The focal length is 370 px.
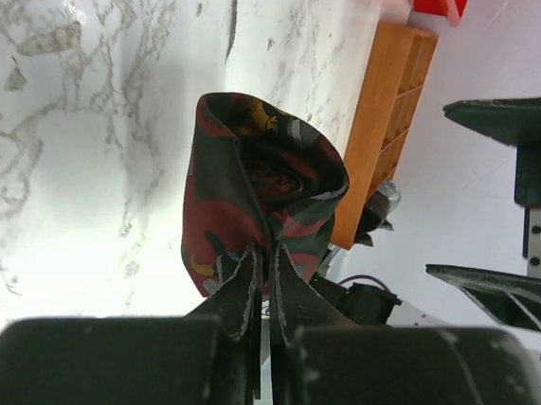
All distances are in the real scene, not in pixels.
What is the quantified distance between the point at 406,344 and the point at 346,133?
1.725 ft

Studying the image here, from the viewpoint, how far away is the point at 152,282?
0.251 m

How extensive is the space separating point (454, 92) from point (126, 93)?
0.680 metres

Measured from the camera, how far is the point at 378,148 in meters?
0.540

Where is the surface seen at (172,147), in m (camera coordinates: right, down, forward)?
(-0.058, -0.033, 0.222)

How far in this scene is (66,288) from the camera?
0.617 ft

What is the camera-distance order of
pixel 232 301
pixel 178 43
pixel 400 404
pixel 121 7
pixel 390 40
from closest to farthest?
pixel 400 404 → pixel 232 301 → pixel 121 7 → pixel 178 43 → pixel 390 40

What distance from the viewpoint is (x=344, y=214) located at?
602 millimetres

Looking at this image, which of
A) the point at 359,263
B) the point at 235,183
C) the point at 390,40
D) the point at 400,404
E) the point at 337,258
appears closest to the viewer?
the point at 400,404

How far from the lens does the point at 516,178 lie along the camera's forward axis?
0.793 feet

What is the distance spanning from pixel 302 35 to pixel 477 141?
53.4cm

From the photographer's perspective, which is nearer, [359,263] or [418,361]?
[418,361]

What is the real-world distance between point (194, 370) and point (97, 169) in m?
0.169

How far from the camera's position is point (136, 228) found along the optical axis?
0.718 ft

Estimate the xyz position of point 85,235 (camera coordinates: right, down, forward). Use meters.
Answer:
(-0.093, 0.017, 0.187)

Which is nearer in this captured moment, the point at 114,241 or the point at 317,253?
the point at 317,253

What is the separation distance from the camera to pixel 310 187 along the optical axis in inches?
6.16

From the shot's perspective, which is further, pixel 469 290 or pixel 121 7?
pixel 469 290

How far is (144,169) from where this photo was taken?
0.208 m

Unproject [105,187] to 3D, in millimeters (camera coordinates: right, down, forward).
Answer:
(-84, -7, 188)

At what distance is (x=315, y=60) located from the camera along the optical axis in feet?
1.161

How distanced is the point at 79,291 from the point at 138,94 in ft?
0.356

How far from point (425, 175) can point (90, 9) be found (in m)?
0.738
